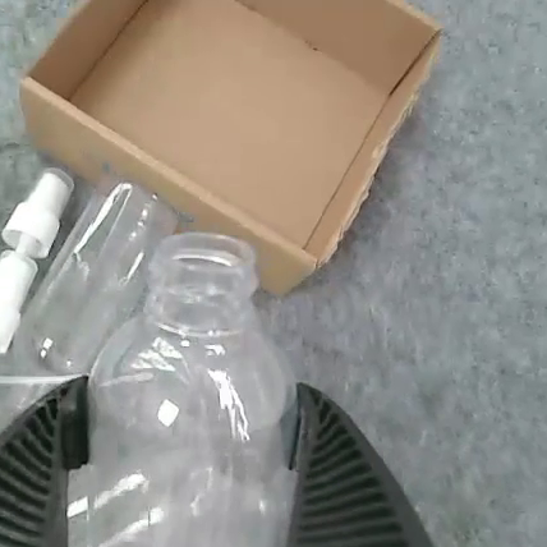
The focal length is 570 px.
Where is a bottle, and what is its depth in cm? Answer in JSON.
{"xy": [217, 546], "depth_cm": 13.3}
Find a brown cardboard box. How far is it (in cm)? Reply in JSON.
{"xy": [257, 111], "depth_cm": 34.0}
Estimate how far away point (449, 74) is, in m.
0.369
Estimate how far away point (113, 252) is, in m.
0.299
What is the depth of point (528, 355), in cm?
31.7
